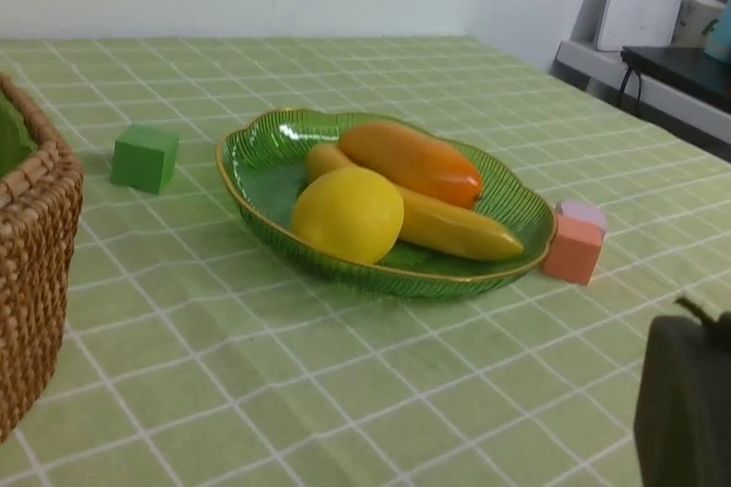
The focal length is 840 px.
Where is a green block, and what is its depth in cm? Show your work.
Location: (144, 145)
Edge pixels: (114, 150), (174, 166)
Span in pixels = sqrt((174 - 114)^2 + (166 - 150)^2) = 62 px
Actual span ≈ 4.2 cm
Depth = focal length * actual span / span in pixels = 840 * 4.2 / 62 = 56.9 cm
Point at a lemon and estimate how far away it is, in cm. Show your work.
Location: (347, 213)
Edge pixels: (301, 193), (398, 232)
Span in pixels = sqrt((398 - 301)^2 + (232 - 193)^2) = 105 px
Actual span ≈ 6.7 cm
Depth = focal length * actual span / span in pixels = 840 * 6.7 / 105 = 53.6 cm
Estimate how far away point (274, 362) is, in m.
0.468
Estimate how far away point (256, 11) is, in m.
0.972
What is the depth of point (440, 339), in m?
0.536
